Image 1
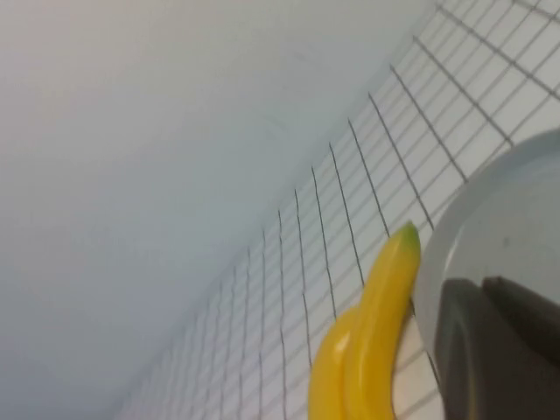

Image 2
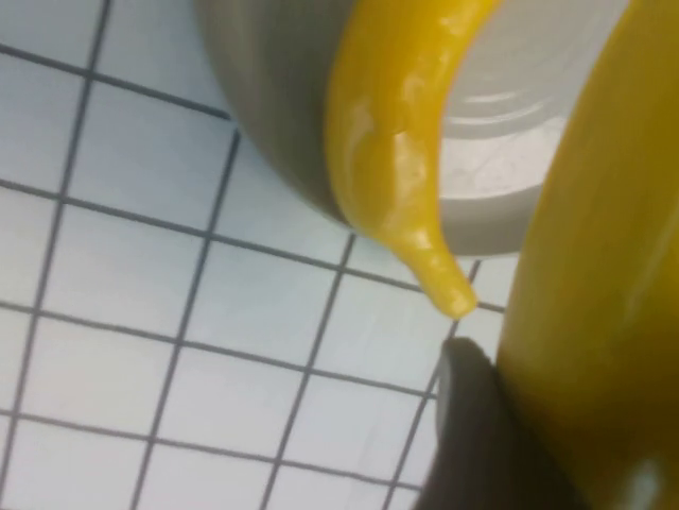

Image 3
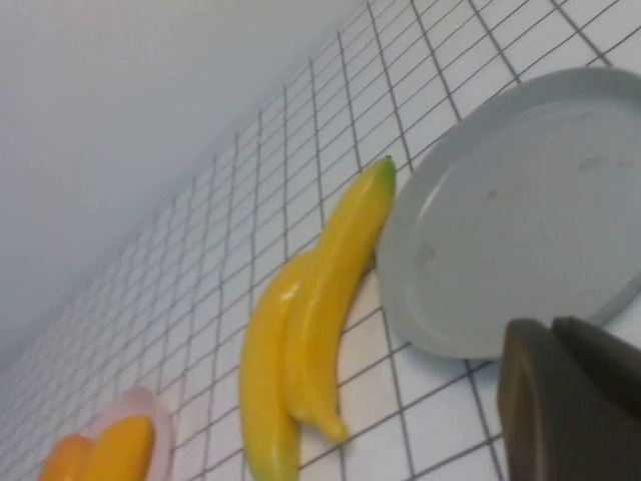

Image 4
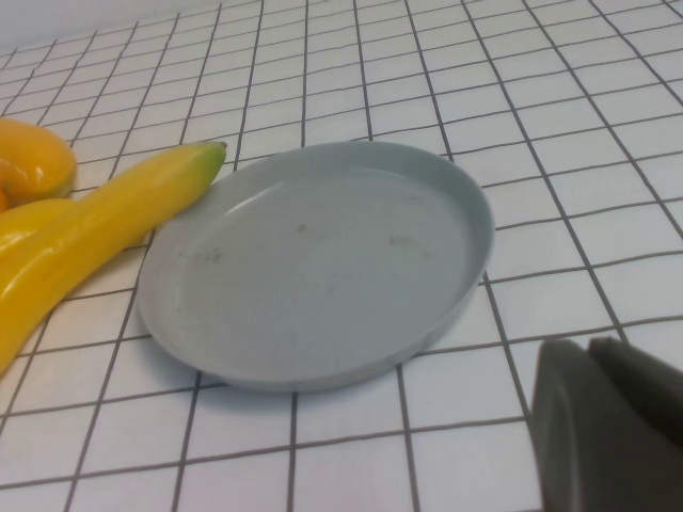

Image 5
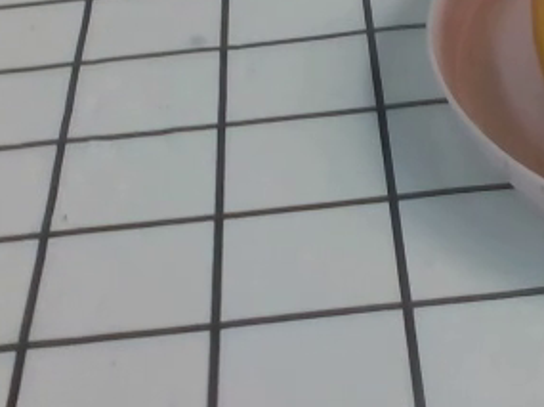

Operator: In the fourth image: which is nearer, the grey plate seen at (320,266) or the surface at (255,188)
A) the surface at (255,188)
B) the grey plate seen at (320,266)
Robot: B
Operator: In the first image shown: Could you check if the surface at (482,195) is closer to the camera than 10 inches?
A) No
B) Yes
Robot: A
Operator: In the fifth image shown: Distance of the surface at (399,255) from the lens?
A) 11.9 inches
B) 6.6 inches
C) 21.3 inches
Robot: A
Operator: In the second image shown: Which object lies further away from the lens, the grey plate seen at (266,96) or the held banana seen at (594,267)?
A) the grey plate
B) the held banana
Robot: A
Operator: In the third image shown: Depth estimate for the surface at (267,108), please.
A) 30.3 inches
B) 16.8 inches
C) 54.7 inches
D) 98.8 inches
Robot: A
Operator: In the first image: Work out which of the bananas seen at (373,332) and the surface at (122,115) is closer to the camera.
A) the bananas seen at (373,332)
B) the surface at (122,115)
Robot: A
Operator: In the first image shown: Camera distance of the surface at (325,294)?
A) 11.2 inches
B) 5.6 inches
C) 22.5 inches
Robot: C
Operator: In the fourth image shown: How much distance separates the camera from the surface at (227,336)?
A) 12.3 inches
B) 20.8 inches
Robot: A
